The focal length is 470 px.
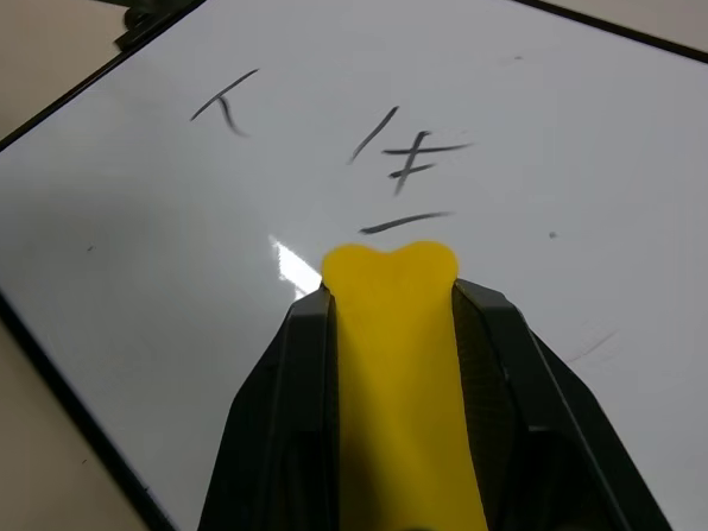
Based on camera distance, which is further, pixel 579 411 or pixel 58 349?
pixel 58 349

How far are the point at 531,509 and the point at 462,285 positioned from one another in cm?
4.4

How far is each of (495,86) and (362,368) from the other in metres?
0.14

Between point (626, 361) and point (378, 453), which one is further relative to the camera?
point (626, 361)

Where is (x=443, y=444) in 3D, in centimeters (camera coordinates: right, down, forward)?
(1.6, 3.3, 8.6)

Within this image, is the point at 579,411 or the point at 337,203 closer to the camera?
the point at 579,411

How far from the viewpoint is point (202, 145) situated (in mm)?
188

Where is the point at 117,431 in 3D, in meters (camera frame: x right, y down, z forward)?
(-0.071, 0.050, 0.139)

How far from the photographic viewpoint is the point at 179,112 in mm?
198

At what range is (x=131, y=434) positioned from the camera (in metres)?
0.14

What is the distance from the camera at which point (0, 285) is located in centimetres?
16.8

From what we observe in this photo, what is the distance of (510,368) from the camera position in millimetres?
68

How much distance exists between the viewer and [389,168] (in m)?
0.17

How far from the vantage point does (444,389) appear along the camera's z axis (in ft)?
0.30

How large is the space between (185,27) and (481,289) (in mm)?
209

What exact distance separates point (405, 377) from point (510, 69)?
0.483 feet

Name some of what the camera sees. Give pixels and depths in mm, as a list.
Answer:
- bright yellow eraser [394,366]: 93 mm

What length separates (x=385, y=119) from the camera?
18.3 cm
